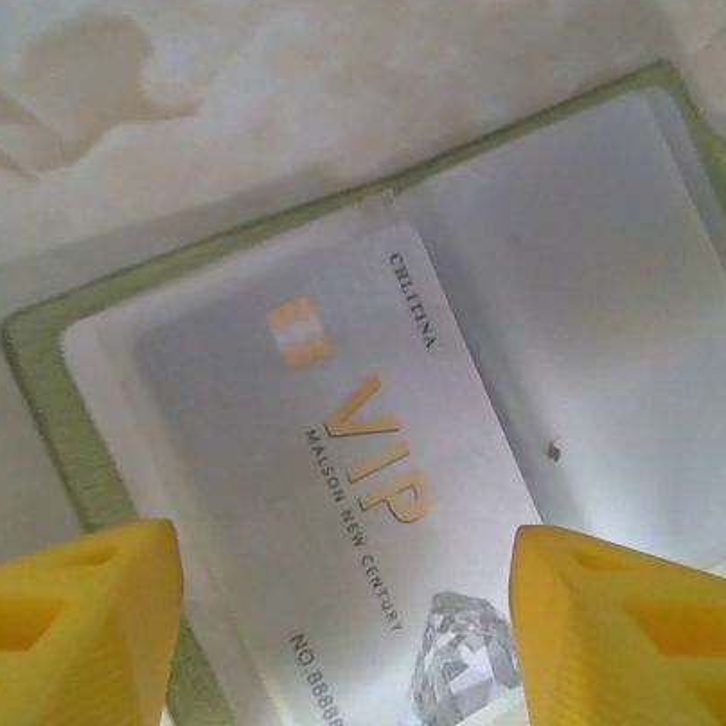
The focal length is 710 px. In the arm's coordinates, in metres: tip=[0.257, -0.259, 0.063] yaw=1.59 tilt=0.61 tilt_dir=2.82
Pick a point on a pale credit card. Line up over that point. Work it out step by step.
Pale credit card: at (322, 401)
Spot straight below the gripper: (306, 518)
Error right in the image: about 0.003 m
Error up in the image: about 0.021 m
Image right, in the arm's axes = (cos(yaw), sin(yaw)) = (cos(1.59), sin(1.59)) = (-0.019, 1.000)
Image up, in the arm's axes = (-sin(yaw), cos(yaw)) = (-1.000, -0.019)
Move = error right * image right + error up * image up = 0.003 * (-0.019, 1.000) + 0.021 * (-1.000, -0.019) = (-0.021, 0.003) m
Target = tip + move = (0.257, -0.259) + (-0.021, 0.003) = (0.236, -0.256) m
Distance to move = sqrt((-0.021)^2 + 0.003^2) = 0.021 m
Lined up to begin with (within 0.02 m)? 0.021 >= 0.02, so no
